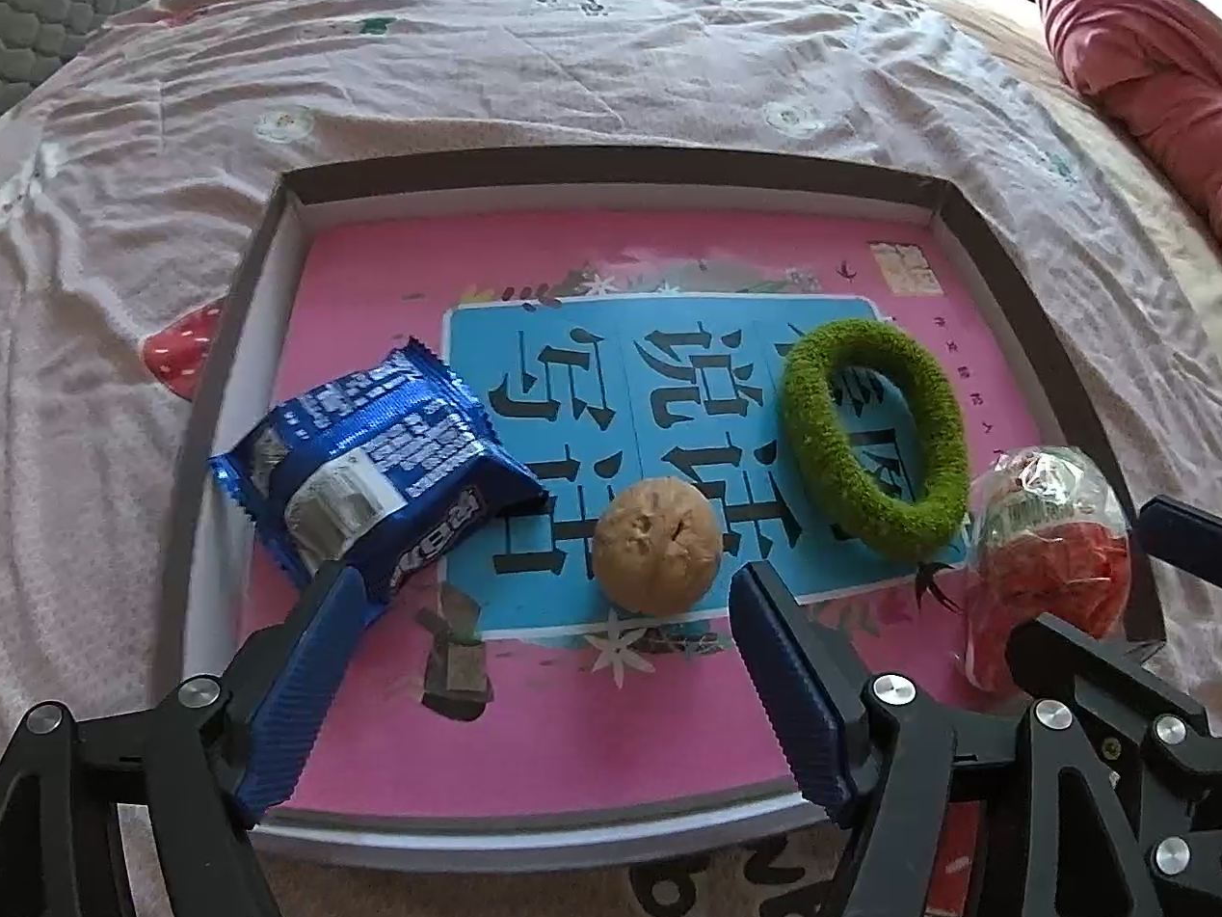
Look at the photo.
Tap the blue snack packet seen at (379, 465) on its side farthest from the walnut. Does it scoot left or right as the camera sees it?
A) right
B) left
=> A
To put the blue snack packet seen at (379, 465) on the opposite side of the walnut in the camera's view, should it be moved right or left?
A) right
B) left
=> A
